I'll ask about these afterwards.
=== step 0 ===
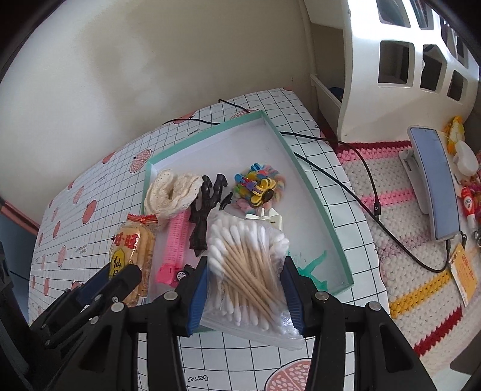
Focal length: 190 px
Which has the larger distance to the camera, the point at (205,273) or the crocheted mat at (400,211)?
crocheted mat at (400,211)

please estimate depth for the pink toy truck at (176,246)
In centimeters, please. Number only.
20.8

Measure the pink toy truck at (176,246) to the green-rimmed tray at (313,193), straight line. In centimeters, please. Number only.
16.9

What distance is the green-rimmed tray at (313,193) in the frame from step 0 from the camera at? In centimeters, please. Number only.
19.3

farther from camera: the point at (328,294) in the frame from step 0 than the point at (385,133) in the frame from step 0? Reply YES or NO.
NO.

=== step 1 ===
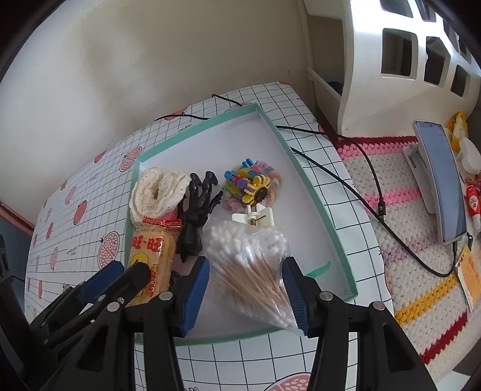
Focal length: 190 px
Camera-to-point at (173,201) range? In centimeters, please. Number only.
18.5

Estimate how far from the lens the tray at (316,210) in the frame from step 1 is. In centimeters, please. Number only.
17.4

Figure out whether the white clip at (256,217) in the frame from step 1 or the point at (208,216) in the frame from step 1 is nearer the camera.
white clip at (256,217) in the frame from step 1

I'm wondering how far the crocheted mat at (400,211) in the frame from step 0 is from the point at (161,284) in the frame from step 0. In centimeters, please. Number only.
33.4

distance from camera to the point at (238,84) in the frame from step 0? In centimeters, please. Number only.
41.2

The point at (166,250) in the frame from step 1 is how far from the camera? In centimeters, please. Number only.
15.0

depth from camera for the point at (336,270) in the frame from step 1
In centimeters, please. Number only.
15.2

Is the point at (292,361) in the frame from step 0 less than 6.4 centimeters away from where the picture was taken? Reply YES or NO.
NO.

